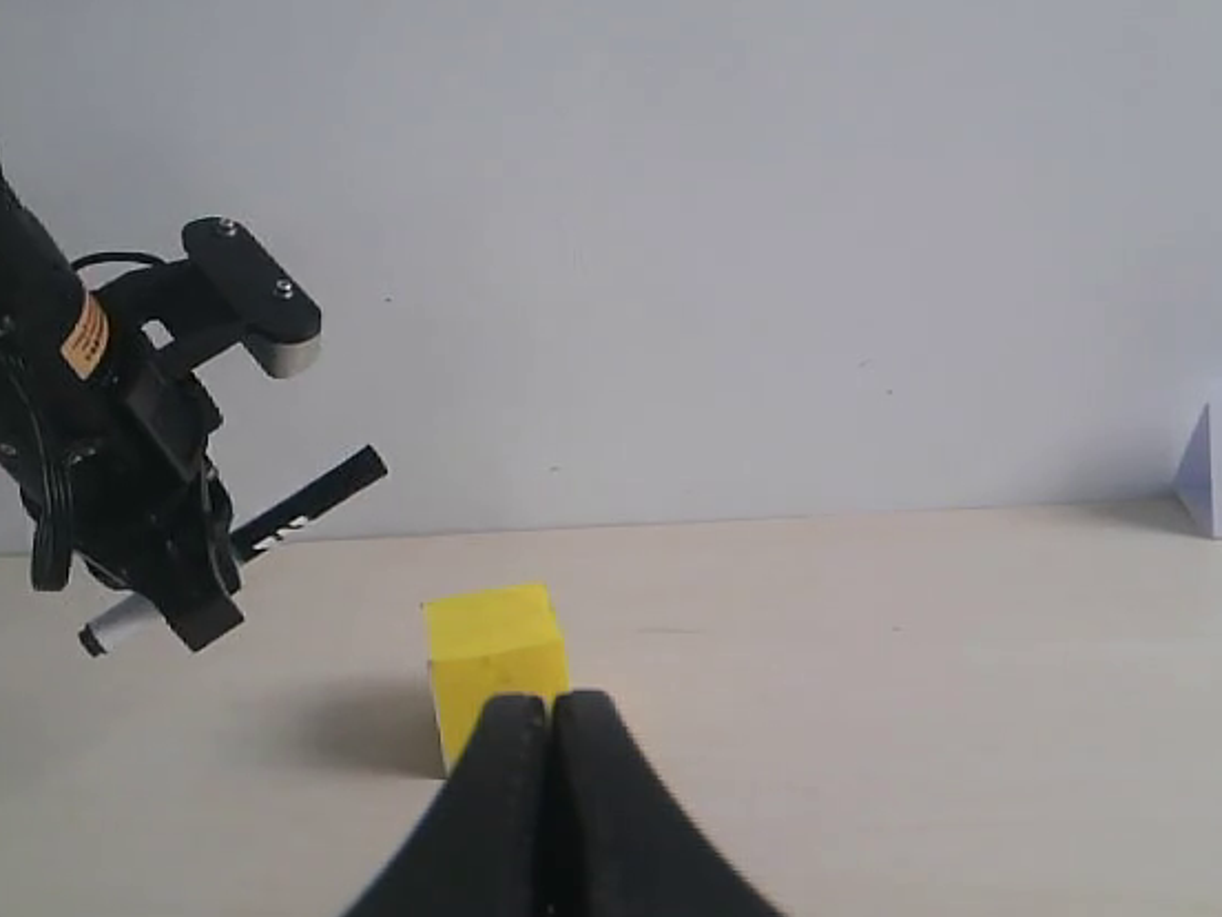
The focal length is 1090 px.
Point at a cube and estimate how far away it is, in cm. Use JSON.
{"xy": [488, 661], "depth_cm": 43.8}
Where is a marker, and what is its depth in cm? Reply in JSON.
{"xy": [284, 523], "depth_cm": 43.4}
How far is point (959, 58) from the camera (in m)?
0.603
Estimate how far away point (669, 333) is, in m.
0.670
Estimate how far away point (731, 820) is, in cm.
42.4
